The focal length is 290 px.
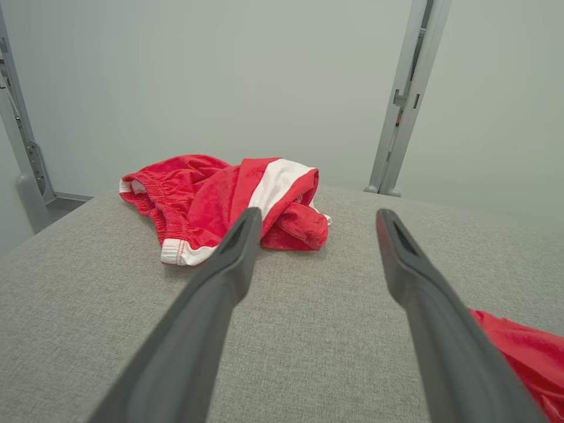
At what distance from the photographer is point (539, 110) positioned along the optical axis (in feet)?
2.06

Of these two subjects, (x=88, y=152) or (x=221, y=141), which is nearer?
(x=221, y=141)

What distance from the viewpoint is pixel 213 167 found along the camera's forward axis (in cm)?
41.5

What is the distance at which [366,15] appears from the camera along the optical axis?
1.987 ft

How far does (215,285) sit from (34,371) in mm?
221

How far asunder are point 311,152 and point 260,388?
653 mm

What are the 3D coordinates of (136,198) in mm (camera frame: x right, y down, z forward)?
(-185, -17, 381)

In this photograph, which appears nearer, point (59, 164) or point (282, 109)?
point (282, 109)

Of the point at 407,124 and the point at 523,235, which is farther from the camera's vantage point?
the point at 407,124

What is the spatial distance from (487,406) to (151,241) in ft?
1.08

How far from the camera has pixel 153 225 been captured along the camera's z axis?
1.145ft

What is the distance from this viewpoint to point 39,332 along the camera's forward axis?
0.23 metres

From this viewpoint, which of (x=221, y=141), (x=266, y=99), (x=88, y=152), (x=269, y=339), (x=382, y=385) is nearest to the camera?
(x=382, y=385)

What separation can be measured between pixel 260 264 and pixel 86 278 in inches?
6.26

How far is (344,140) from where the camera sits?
29.56 inches

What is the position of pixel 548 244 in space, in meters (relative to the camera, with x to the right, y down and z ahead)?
(0.381, 0.049, 0.370)

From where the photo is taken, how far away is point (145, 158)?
0.86 m

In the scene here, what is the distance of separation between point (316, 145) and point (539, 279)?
57.3 centimetres

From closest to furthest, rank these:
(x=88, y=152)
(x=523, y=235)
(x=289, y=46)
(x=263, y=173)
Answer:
(x=263, y=173)
(x=523, y=235)
(x=289, y=46)
(x=88, y=152)

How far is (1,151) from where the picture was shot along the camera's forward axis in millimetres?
617

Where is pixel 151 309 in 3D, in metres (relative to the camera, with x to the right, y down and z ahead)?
(-0.108, 0.082, 0.250)

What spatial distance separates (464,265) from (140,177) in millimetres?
403

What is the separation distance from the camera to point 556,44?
557 mm
